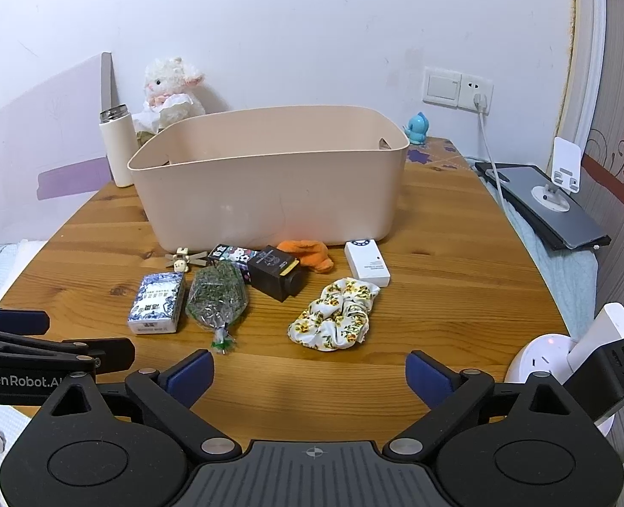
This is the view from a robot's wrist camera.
**Less than 5 in from the camera: is that where the surface at (53, 313) is? Return a boolean.**
False

**depth of the surface at (503, 203)
(in inches) Tell me briefly.**
It's roughly 22 in from the lens.

**Which is at a greater distance from the camera, the surface at (314, 204) or the surface at (310, 451)? Tell me briefly.**
The surface at (314, 204).

**What distance is there between the surface at (53, 313) and the surface at (503, 203), in inches? Tell me briefly.**
Roughly 30 in in a straight line.

**Depth reading at the surface at (455, 312), in inches? Tell me briefly.**
Maybe 11 in.

